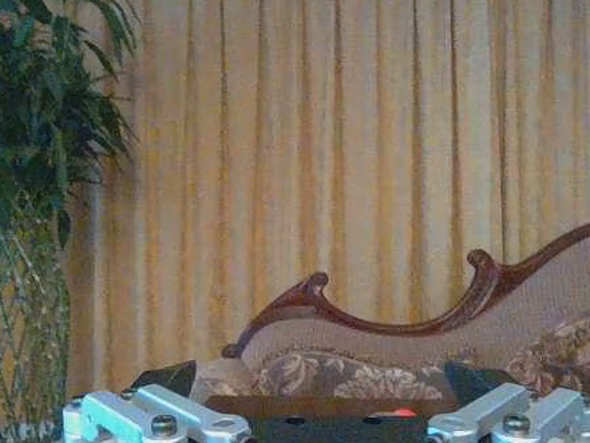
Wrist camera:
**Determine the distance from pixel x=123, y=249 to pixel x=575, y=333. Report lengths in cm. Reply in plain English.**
The actual distance between pixel x=123, y=249 and pixel x=575, y=333 is close to 189 cm.

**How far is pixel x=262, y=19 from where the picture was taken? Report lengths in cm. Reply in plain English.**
The depth of pixel x=262, y=19 is 246 cm.

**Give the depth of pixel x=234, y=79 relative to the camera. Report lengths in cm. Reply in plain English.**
From the viewpoint of this photo, pixel x=234, y=79 is 246 cm away.

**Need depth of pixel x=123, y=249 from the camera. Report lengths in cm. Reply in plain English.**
The estimated depth of pixel x=123, y=249 from the camera is 246 cm.

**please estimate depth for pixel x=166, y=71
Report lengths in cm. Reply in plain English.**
Pixel x=166, y=71 has a depth from the camera of 248 cm.

